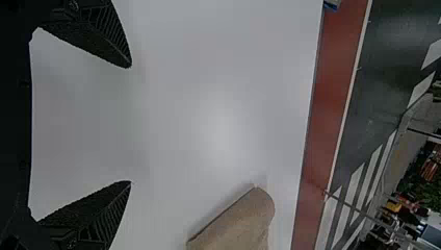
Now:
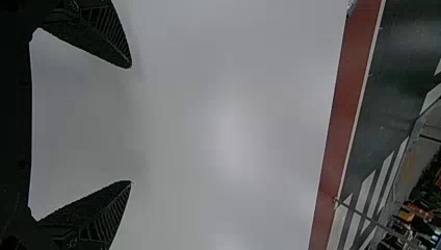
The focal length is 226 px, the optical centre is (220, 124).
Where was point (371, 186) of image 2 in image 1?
[360, 179]
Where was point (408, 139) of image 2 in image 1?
[395, 132]
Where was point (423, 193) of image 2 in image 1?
[410, 184]
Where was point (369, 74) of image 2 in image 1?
[358, 69]
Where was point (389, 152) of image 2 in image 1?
[377, 145]
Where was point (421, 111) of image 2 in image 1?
[409, 105]
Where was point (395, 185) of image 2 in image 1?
[384, 178]
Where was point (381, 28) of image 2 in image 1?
[369, 21]
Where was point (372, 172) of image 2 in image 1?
[362, 164]
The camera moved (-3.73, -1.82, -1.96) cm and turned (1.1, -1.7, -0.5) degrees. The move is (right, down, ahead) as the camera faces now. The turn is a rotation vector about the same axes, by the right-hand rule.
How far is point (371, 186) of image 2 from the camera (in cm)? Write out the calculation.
In image 1: (360, 179)
Lens distortion: small
With the camera's turn undone = (360, 179) rotated by (-1.1, 1.7, 0.5) degrees = (370, 186)
Shift in x = 370 − 371 = -1 px, too small to triangulate
Estimated depth ≈ 443.5 cm
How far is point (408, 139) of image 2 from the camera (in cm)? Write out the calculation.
In image 1: (395, 132)
Lens distortion: small
With the camera's turn undone = (395, 132) rotated by (-1.1, 1.7, 0.5) degrees = (406, 138)
Shift in x = 406 − 408 = -2 px, too small to triangulate
Estimated depth ≈ 529.1 cm
